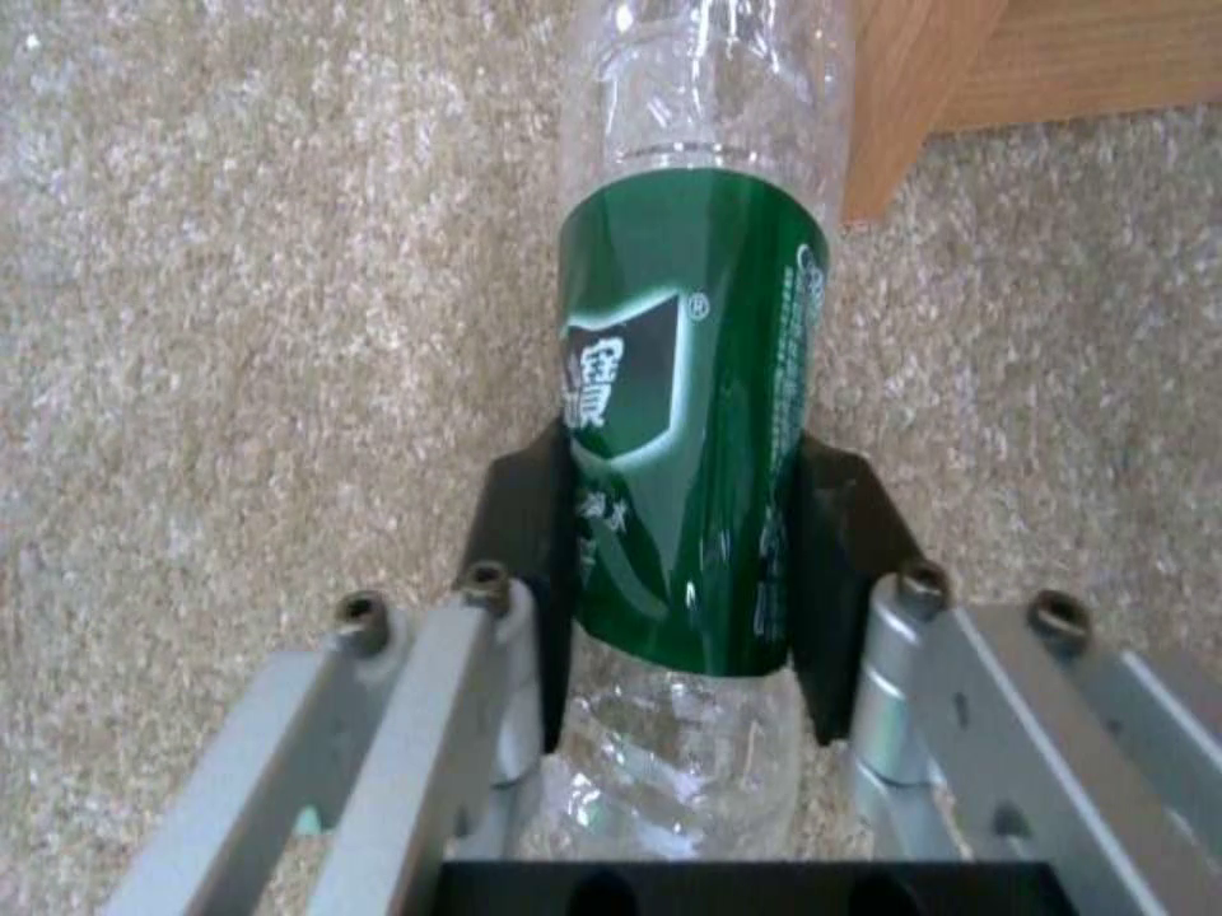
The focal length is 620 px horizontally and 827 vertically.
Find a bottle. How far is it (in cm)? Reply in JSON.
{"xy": [707, 106], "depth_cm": 10.6}
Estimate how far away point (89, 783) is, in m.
0.166
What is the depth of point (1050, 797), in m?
0.058
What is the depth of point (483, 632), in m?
0.076
